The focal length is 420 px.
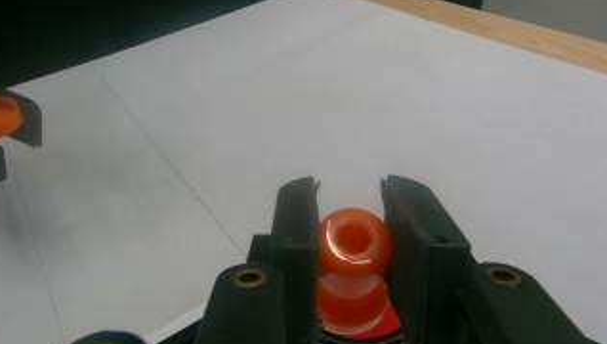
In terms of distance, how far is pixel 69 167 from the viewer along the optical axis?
30.2 centimetres

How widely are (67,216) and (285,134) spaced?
0.151 meters

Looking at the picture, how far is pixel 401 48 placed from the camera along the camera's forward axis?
1.252 ft

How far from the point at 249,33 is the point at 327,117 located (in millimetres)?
187

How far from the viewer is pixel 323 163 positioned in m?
0.270

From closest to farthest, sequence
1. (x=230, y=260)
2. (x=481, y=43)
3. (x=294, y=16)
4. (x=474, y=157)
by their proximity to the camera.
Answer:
(x=230, y=260) → (x=474, y=157) → (x=481, y=43) → (x=294, y=16)

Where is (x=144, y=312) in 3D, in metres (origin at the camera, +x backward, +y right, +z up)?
(-0.201, -0.078, -0.069)

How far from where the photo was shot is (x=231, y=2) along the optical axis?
65.0 centimetres

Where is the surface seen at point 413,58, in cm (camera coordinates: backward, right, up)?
(-36.5, 9.6, 9.9)

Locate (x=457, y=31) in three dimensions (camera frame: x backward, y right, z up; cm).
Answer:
(-39.6, 14.7, 13.3)

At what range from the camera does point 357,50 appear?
0.388 meters

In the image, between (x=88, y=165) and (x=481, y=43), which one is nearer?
(x=88, y=165)

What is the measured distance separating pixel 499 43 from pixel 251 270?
0.374 m

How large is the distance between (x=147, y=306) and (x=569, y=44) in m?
0.417

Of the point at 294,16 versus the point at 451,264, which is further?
the point at 294,16

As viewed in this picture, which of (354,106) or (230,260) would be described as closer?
(230,260)

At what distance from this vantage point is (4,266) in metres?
0.236

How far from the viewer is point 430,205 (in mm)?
88

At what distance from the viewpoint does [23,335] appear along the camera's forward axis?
200 mm

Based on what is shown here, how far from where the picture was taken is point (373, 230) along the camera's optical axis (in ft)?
0.303

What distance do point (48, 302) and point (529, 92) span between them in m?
0.336

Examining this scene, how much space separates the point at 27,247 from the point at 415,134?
25.2 cm

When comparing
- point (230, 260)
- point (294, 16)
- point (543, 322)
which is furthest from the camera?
point (294, 16)
